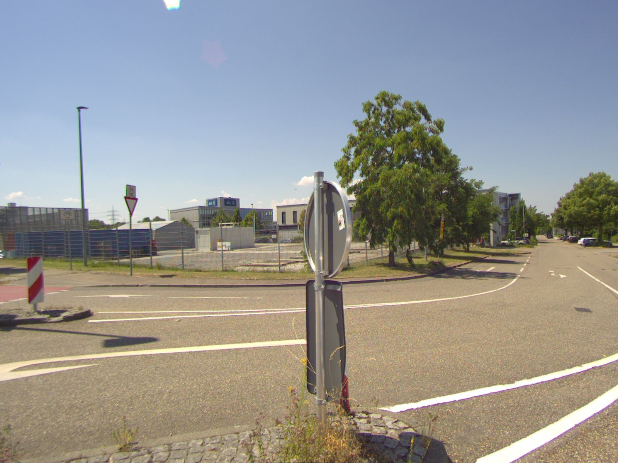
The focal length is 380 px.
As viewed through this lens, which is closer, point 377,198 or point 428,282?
point 428,282

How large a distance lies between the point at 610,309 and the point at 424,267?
31.9 ft

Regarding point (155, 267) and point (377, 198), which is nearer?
point (155, 267)

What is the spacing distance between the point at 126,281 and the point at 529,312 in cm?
1130

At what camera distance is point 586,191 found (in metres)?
61.0

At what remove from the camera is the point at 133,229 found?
41.2 meters

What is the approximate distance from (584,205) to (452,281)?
59.7 metres

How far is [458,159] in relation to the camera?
3197cm

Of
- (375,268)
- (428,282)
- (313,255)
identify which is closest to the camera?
(313,255)

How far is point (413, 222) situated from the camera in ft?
64.5

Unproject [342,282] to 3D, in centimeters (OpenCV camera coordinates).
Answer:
(117, 172, 1336)

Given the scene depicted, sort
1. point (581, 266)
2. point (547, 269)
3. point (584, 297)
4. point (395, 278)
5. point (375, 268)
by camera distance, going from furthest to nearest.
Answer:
1. point (581, 266)
2. point (547, 269)
3. point (375, 268)
4. point (395, 278)
5. point (584, 297)

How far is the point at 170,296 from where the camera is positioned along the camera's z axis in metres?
8.89

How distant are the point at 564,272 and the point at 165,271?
61.3 ft

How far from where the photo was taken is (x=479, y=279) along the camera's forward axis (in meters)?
14.8

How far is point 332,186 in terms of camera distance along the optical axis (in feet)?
7.71

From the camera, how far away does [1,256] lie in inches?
924

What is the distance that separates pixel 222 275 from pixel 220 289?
9.53ft

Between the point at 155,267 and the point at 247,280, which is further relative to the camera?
the point at 155,267

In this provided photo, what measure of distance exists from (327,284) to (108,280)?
23.2 feet

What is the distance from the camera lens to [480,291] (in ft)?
36.8

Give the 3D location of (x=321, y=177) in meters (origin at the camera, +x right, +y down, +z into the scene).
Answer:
(0.08, -0.34, 2.45)

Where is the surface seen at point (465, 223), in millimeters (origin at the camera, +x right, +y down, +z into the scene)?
(12113, -620, 29548)
